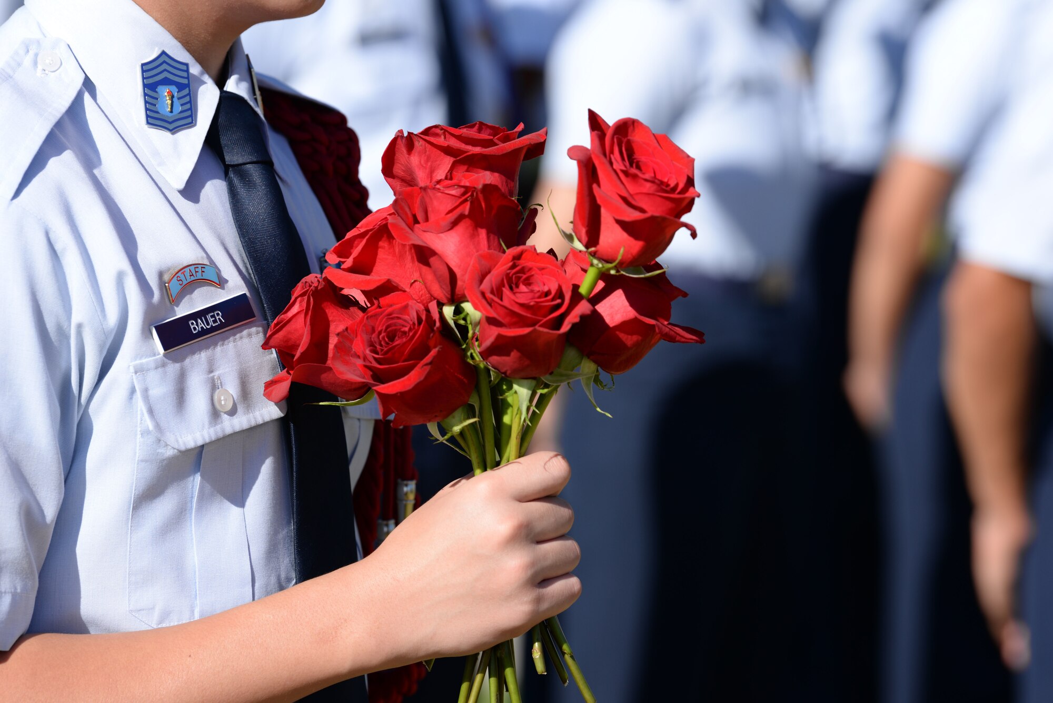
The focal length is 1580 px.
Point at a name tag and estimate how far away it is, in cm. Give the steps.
Location: (203, 322)
Edges: (154, 340), (251, 305)
Size in pixels = √((251 − 154)² + (340 − 305)²) = 103 px
Physical size ≈ 6.8 cm
Distance from the camera = focal length × physical size / size in pixels = 1580 × 6.8 / 103 = 104.3 cm
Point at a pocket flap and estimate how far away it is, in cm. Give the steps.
Location: (198, 386)
Edges: (142, 408), (278, 366)
Size in pixels = √((278 − 142)² + (408 − 366)²) = 142 px
Physical size ≈ 9.3 cm
Distance from the camera = focal length × physical size / size in pixels = 1580 × 9.3 / 142 = 103.5 cm
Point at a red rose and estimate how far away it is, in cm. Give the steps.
Location: (458, 156)
Edges: (382, 160), (542, 147)
Size in pixels = √((542 − 382)² + (160 − 147)²) = 161 px
Physical size ≈ 10.4 cm
Distance from the camera = focal length × physical size / size in pixels = 1580 × 10.4 / 161 = 102.1 cm
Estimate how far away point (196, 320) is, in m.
1.026
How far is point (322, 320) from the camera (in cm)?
99.9
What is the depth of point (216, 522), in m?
1.038
